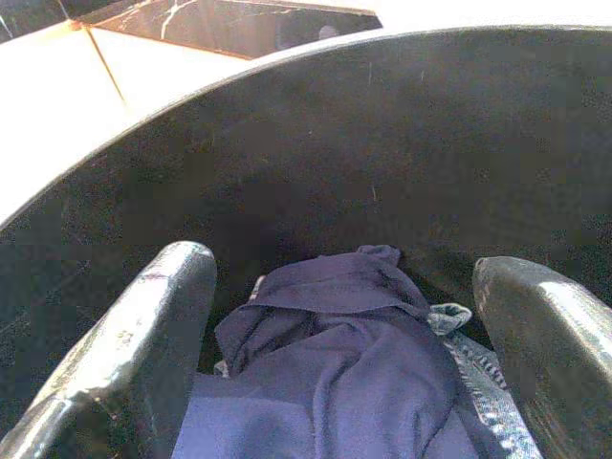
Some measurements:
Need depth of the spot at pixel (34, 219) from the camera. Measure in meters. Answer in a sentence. Relative to the camera, the spot at pixel (34, 219) sits at a depth of 0.132 meters.
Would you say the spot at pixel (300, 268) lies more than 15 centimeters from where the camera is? Yes
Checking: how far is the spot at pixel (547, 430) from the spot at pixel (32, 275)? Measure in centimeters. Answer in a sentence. The real-world distance between the spot at pixel (547, 430) and the spot at pixel (32, 275) is approximately 15.8 centimeters.
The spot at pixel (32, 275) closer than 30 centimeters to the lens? Yes
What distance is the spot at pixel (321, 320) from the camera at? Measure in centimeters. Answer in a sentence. The distance between the lens and the spot at pixel (321, 320) is 22.8 centimeters.
